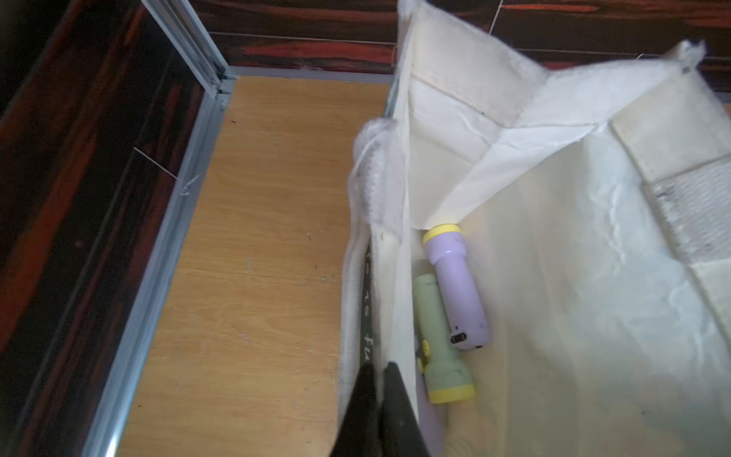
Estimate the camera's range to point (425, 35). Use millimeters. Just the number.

110

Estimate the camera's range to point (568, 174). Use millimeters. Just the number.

158

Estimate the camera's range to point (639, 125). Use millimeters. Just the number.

130

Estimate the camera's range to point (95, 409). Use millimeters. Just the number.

329

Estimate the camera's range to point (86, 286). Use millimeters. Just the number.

312

